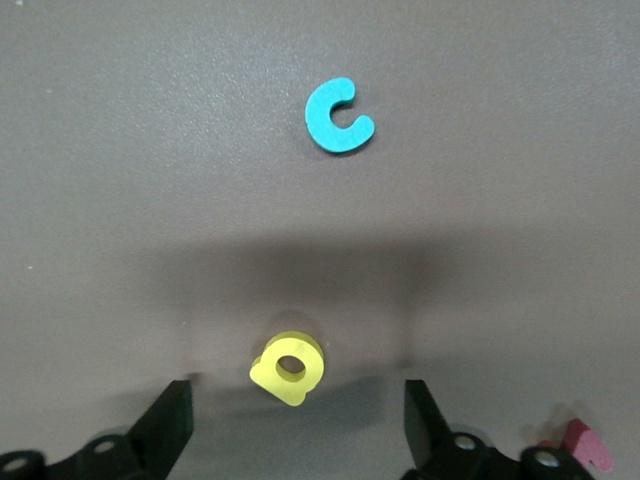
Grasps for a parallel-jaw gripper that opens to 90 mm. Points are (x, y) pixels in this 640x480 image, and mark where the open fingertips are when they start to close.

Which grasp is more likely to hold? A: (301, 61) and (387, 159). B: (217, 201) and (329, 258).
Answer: A

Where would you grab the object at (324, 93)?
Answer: [[281, 87], [393, 154]]

